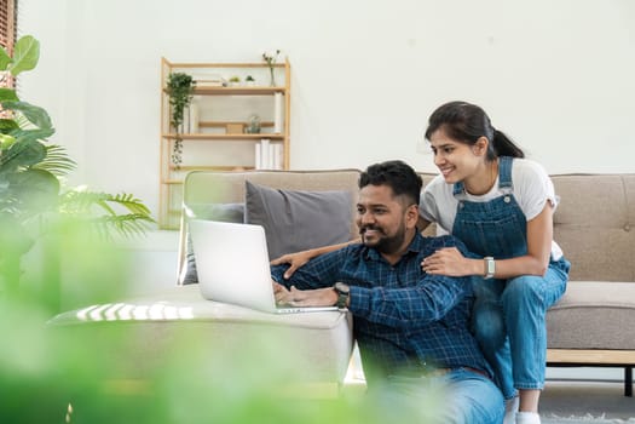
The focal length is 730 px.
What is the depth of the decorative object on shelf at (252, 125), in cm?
529.5
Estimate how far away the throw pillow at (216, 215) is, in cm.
247.7
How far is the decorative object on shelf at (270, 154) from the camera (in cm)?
521.9
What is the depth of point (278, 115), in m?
5.184
